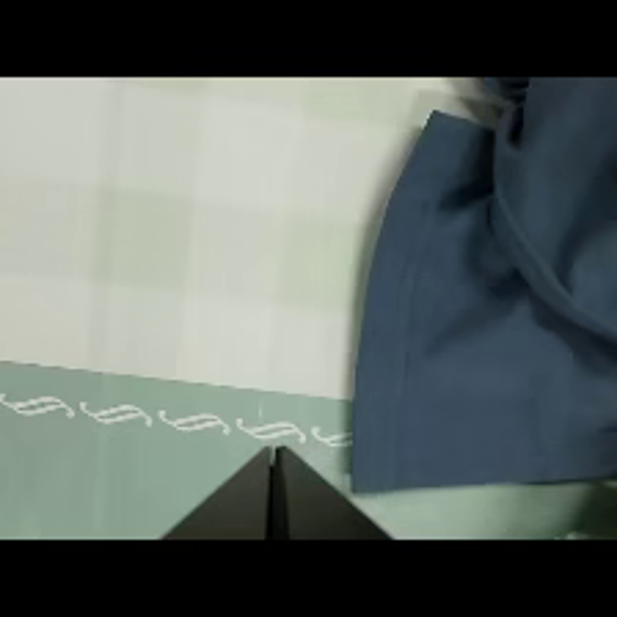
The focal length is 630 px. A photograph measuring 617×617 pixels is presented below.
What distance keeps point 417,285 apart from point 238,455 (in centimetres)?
11.8

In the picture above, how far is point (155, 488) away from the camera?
12.20 inches

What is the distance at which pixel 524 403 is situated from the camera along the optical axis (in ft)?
1.012

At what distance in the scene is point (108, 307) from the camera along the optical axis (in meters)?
0.288

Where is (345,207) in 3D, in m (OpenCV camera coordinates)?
(0.035, -0.061, 0.284)

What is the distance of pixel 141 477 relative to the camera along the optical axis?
0.308 m

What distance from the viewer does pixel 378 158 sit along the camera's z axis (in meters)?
0.279

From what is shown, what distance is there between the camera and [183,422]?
0.303 meters

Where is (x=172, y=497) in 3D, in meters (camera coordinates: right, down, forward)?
(-0.047, 0.076, 0.311)

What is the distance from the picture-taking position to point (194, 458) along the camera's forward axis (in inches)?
12.11

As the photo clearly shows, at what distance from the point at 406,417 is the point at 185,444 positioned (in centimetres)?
10.8

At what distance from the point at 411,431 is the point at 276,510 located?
0.144 meters

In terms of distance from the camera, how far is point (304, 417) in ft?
1.002

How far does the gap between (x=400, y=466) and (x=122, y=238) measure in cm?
17.1

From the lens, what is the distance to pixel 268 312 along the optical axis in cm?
29.3

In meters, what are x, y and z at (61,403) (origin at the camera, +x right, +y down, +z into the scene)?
(-0.097, 0.029, 0.297)

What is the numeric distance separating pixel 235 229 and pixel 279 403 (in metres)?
0.085
